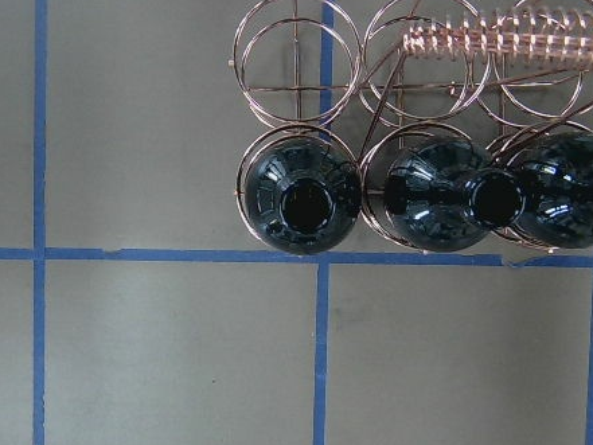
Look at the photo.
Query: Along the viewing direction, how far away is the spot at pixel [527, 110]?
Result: About 53.2 centimeters.
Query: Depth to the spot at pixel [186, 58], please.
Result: Around 53.5 centimeters.
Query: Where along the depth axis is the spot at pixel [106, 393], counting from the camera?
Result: The spot at pixel [106, 393] sits about 53.8 centimeters away.
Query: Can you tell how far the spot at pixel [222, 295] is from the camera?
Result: Depth: 53.7 centimeters.
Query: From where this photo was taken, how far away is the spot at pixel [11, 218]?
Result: 53.7 centimeters from the camera.
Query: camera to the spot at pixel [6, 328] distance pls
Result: Its depth is about 53.8 centimeters.
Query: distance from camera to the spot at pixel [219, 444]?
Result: Around 53.8 centimeters.
